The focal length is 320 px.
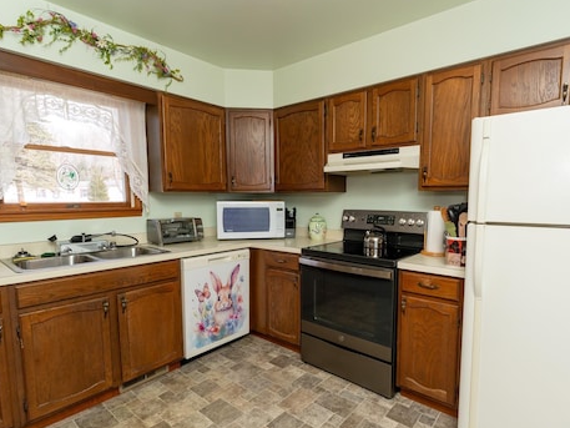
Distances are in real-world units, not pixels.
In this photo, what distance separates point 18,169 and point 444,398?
3.02m

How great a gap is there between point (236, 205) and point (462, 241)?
6.05ft

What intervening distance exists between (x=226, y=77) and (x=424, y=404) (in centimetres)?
308

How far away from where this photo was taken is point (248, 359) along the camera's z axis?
8.20 feet

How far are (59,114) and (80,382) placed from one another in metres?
1.76

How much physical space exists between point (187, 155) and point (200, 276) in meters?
1.04

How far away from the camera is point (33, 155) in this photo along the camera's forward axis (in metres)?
2.30

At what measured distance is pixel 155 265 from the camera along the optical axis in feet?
7.35

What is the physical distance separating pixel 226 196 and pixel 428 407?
2565 millimetres

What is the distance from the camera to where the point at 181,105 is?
2759mm

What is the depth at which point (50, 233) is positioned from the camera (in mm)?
2343

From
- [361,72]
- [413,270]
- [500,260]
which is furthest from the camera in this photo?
[361,72]

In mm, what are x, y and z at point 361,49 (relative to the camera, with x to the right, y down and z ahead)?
(592, -1246, 2443)

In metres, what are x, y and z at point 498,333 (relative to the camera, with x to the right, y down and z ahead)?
(1.00, 0.56, 1.38)

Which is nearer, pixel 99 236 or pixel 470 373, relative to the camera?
pixel 470 373

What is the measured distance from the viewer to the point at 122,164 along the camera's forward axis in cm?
268

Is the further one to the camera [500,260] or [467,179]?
[467,179]

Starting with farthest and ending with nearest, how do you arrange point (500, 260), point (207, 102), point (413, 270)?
point (207, 102)
point (413, 270)
point (500, 260)

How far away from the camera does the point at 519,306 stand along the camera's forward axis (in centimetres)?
132

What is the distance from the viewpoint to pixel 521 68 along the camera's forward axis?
172 cm

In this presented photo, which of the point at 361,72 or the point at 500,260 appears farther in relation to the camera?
the point at 361,72

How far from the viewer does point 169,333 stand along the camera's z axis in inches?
91.2

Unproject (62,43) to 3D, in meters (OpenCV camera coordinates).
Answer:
(-1.37, -1.06, 2.18)
